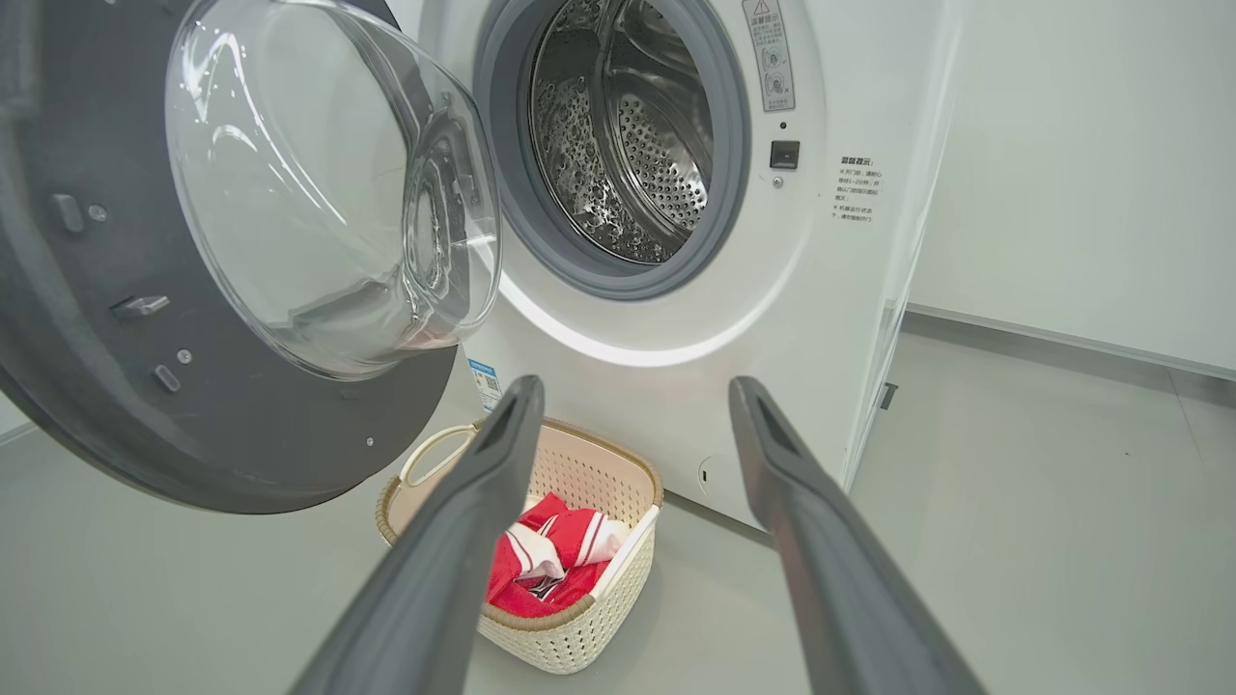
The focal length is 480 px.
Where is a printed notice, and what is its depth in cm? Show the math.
Position in the image: (860, 177)
Endpoints: (836, 185), (882, 194)
Apparent size = sqrt((882 - 836)**2 + (194 - 185)**2) = 47 px
Physical size ~ 3.2 cm
Distance from the camera = focal length * physical size / apparent size = 480 * 3.2 / 47 = 32.7 cm
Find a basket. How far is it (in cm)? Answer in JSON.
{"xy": [585, 469], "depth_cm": 58.9}
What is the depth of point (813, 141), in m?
0.35
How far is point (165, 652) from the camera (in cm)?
53.5
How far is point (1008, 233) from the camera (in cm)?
76.9
